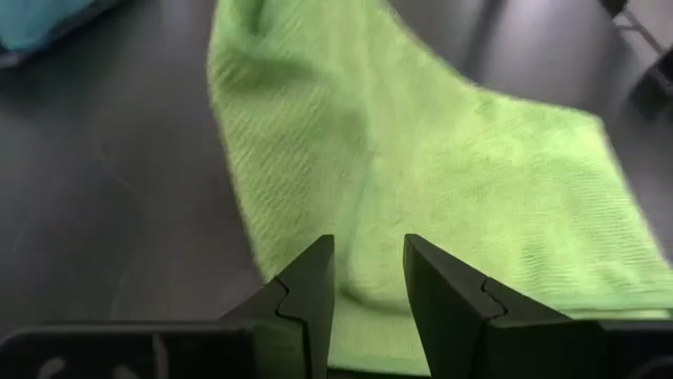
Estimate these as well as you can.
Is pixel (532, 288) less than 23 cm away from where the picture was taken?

yes

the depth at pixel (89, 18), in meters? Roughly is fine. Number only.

0.27

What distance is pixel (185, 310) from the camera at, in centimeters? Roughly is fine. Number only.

15

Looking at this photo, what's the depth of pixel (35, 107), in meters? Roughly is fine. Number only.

0.21

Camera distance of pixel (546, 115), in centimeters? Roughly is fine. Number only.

23

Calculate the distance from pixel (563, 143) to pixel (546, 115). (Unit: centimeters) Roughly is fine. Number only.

3

